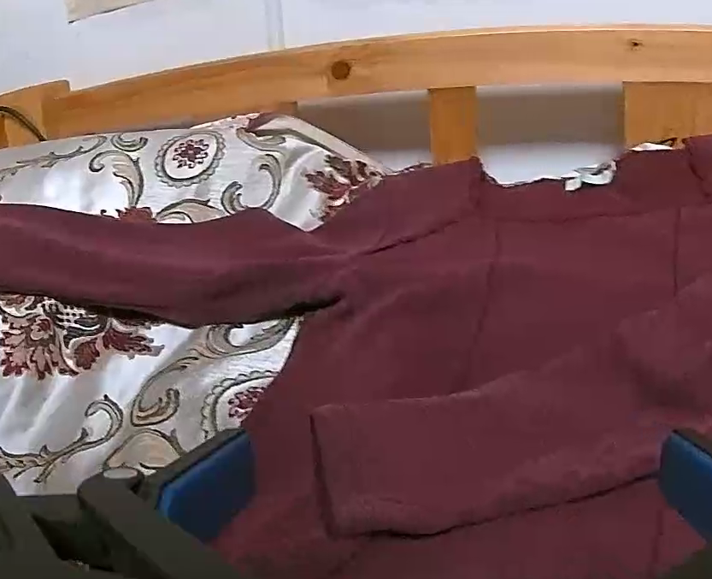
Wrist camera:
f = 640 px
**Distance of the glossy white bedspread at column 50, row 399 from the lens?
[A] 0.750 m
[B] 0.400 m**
B

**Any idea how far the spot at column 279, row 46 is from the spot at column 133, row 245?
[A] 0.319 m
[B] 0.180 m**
A

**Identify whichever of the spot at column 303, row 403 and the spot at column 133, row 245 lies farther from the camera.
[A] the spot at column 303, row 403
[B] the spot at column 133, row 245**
B

